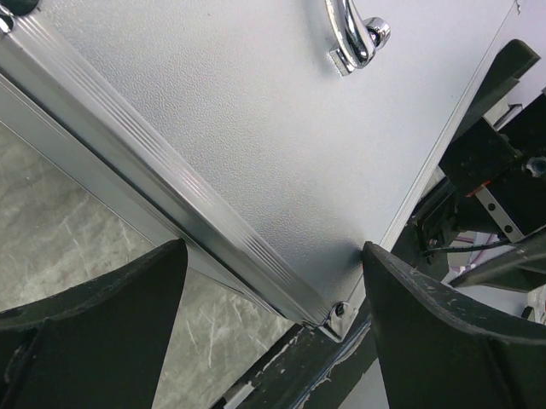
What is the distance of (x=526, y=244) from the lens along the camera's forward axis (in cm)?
20.2

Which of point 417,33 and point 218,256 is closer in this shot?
point 218,256

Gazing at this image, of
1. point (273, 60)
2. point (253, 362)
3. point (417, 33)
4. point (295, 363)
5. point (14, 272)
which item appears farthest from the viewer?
point (295, 363)

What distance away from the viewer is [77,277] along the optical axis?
233mm

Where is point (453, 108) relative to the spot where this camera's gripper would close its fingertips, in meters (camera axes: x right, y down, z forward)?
(0.092, -0.068, 0.035)

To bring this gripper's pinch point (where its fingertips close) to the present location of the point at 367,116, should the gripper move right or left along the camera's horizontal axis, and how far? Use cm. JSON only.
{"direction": "right", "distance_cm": 3.7}

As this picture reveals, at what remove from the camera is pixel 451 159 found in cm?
28.4

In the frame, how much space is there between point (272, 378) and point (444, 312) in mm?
299

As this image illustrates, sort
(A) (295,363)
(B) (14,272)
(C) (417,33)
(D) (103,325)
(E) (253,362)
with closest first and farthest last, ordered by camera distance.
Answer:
1. (D) (103,325)
2. (C) (417,33)
3. (B) (14,272)
4. (E) (253,362)
5. (A) (295,363)

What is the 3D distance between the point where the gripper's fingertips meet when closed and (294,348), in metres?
0.24

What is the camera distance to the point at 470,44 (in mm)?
189

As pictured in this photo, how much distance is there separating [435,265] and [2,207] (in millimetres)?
480

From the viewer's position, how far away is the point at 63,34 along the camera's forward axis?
8.1 cm

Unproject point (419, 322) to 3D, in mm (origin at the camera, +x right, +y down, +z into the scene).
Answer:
(34, 28, 84)

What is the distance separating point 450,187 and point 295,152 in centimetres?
44.4

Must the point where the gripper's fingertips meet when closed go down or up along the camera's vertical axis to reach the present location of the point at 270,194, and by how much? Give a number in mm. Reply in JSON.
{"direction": "up", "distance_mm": 22}

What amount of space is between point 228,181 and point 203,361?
23.2 centimetres

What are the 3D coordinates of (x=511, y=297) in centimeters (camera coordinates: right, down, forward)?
(47.4, 18.6, 70.5)

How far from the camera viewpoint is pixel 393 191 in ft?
0.51

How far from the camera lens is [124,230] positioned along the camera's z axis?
9.79 inches

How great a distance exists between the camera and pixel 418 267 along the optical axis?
47.2cm

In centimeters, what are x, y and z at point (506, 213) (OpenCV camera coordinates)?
(17.1, 0.7, 26.0)

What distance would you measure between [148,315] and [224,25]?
0.09 meters

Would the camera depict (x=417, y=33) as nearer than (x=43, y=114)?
No

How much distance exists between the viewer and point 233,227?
0.359 ft

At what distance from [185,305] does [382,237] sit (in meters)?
0.18

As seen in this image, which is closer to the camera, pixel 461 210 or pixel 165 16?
pixel 165 16
